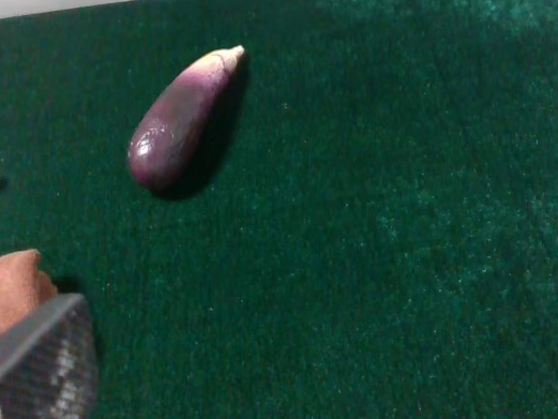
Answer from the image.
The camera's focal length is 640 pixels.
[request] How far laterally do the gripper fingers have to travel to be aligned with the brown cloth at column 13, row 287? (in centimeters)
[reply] 19.0 cm left.
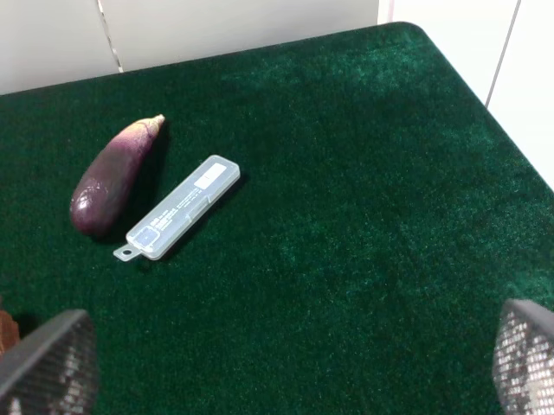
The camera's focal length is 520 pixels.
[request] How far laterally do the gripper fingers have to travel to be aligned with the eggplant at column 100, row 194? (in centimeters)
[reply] 15.8 cm left.
